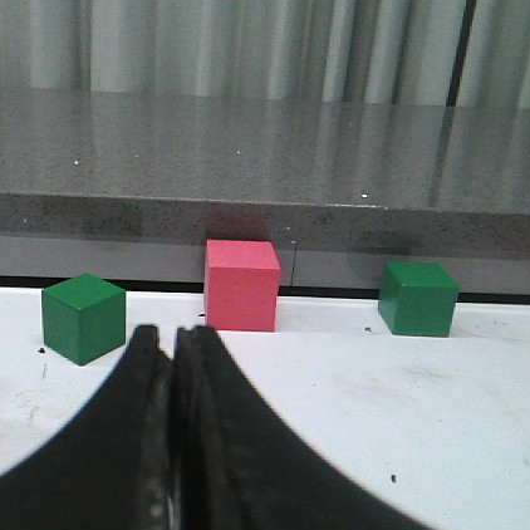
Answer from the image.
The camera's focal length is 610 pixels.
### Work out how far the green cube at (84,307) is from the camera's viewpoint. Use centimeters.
The depth is 46.0 centimeters.

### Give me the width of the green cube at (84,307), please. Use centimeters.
Somewhere near 6.4 centimeters.

